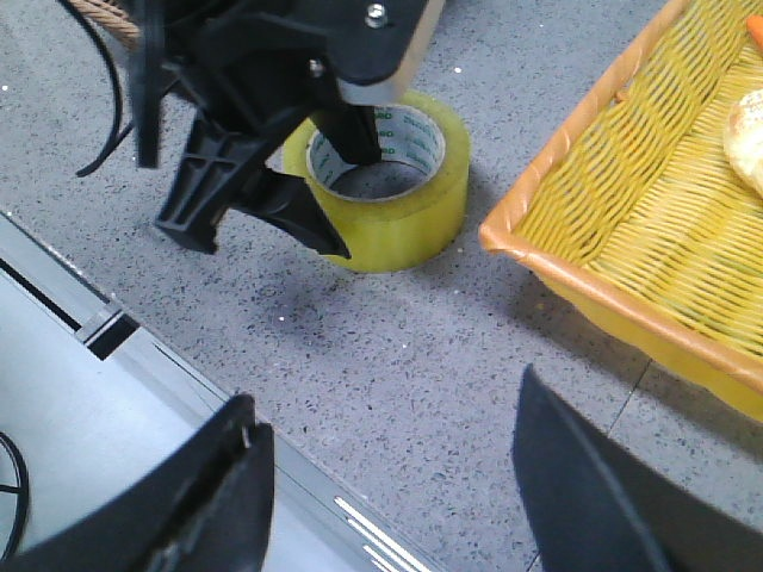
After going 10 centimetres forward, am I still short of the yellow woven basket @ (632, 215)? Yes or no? Yes
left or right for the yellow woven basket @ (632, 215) Right
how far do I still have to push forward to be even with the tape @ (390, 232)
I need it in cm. 21.1 centimetres
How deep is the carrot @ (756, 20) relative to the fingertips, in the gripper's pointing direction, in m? 0.355 metres
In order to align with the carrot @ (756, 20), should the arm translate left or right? Right
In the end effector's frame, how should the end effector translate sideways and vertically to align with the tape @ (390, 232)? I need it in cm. Right: 0.2 centimetres and down: 2.2 centimetres
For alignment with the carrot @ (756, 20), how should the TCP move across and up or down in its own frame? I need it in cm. Right: 26.1 centimetres and up: 9.1 centimetres
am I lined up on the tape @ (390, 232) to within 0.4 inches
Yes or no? No
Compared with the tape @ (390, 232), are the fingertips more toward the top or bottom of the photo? Bottom
